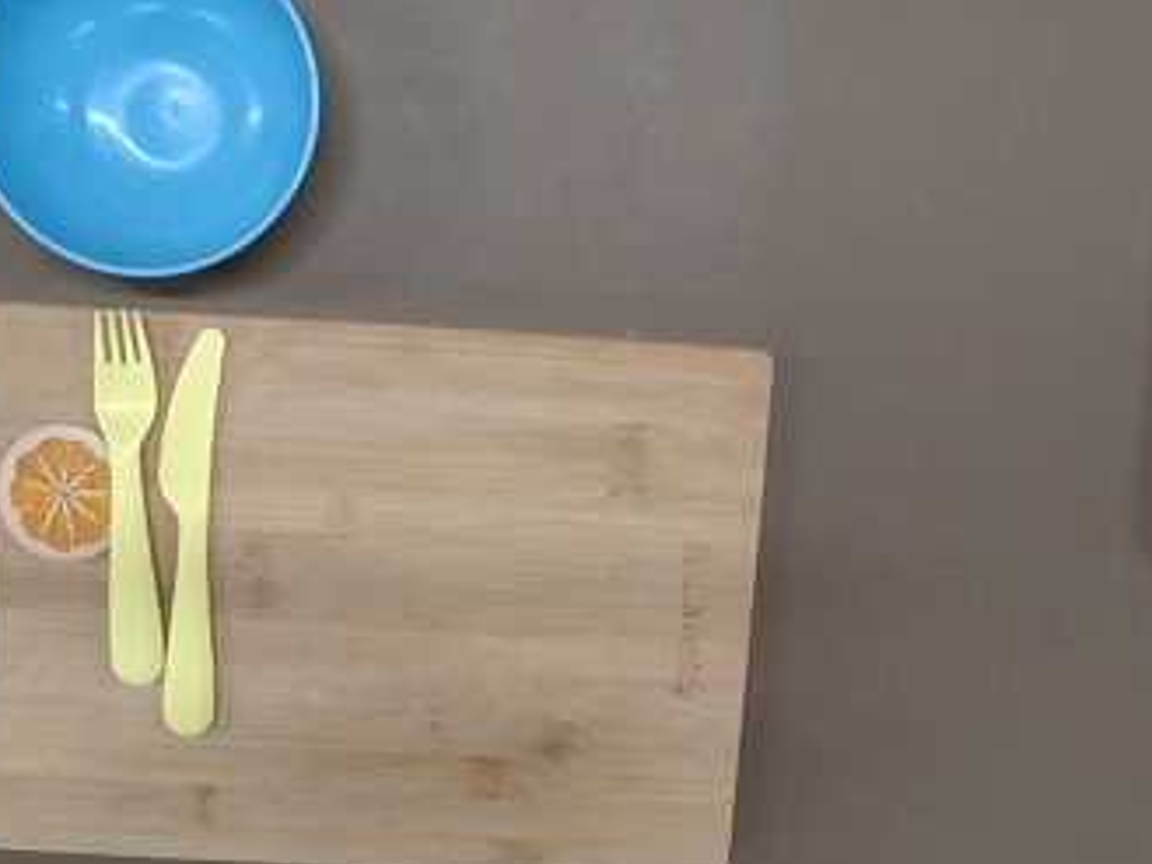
Looking at the gripper camera image, is the orange at pixel column 61, row 459 wider than 7 cm? True or false?
false
left or right: which way does the cutting board at pixel column 481, row 529 go to reach the orange at pixel column 61, row 459?
left
